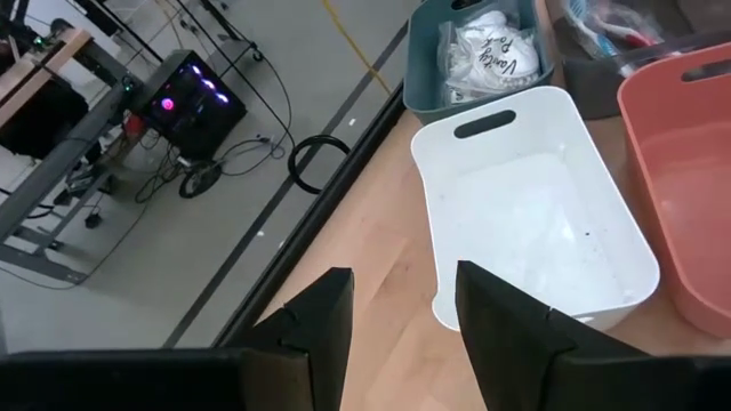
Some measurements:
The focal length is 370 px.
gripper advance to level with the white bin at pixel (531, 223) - 9 inches
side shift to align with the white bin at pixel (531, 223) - Right 5 inches
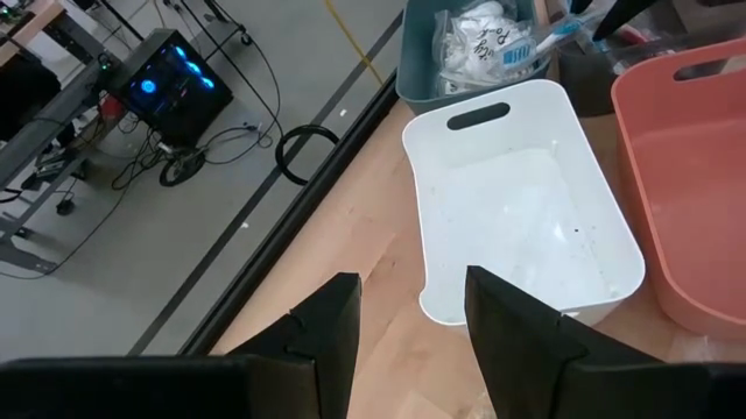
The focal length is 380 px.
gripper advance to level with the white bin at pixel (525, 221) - 9 inches
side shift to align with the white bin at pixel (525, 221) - Right 5 inches
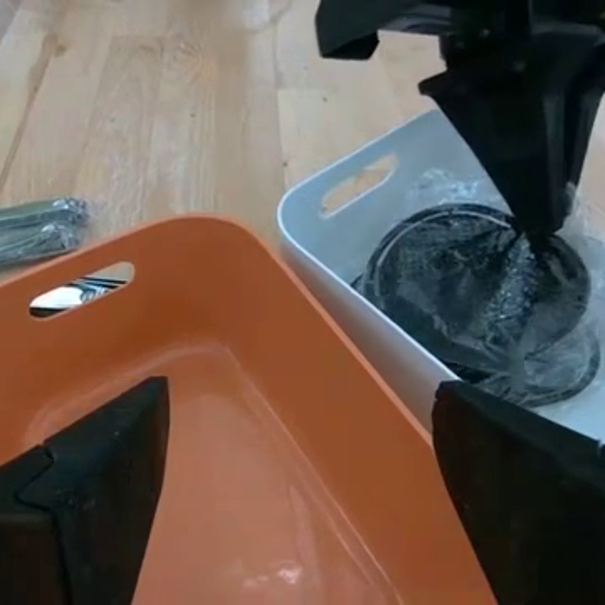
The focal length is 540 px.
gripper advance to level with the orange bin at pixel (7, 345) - 4 inches
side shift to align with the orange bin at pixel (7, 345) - Left 4 inches
